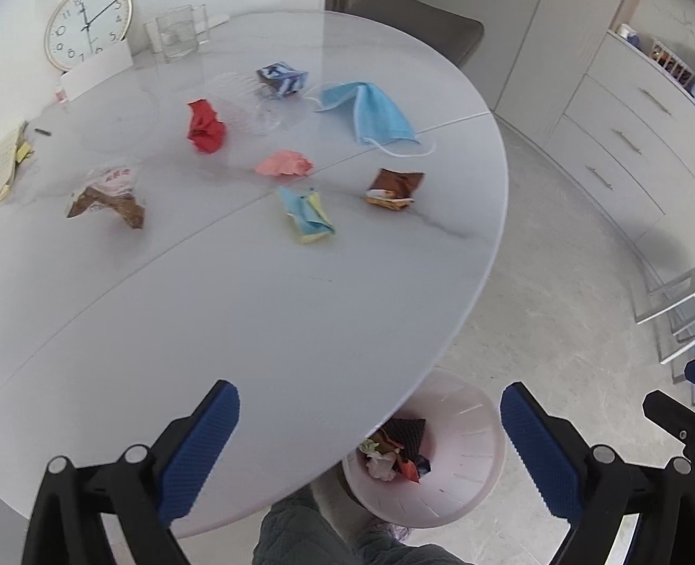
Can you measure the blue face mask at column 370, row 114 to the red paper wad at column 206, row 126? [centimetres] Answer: about 19.5 cm
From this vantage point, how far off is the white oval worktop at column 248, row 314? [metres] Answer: about 0.261 m
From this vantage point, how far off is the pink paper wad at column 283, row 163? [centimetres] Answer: about 31.9 cm
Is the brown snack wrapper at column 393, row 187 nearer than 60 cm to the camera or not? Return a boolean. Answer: true
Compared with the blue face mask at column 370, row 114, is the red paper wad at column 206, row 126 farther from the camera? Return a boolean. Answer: false
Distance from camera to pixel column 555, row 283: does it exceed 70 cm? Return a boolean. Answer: true
